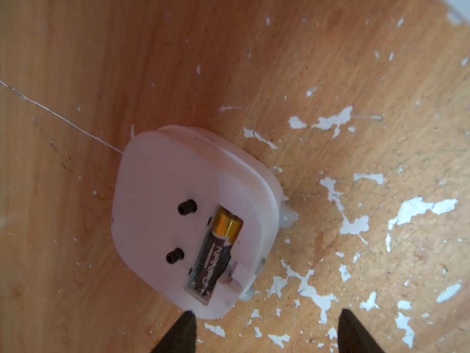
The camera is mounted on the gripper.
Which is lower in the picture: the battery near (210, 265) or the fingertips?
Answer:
The fingertips are lower in the picture.
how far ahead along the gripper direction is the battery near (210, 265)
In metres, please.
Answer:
Approx. 0.027 m.
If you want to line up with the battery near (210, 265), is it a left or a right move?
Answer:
Confirmed: left.
